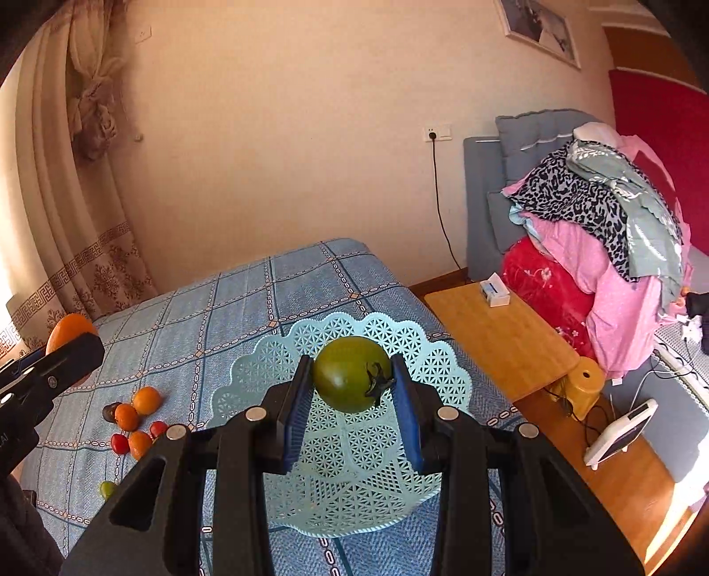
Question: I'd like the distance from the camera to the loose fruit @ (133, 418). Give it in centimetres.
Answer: 23.6 centimeters

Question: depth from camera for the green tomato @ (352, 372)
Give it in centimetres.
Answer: 10.3 centimeters

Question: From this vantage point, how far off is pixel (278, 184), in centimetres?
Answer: 107.9 centimeters

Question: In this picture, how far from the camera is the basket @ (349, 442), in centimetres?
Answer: 21.0 centimeters

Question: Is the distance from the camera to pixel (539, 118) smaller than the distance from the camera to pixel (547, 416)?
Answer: no

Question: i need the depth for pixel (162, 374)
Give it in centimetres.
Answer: 32.3 centimeters

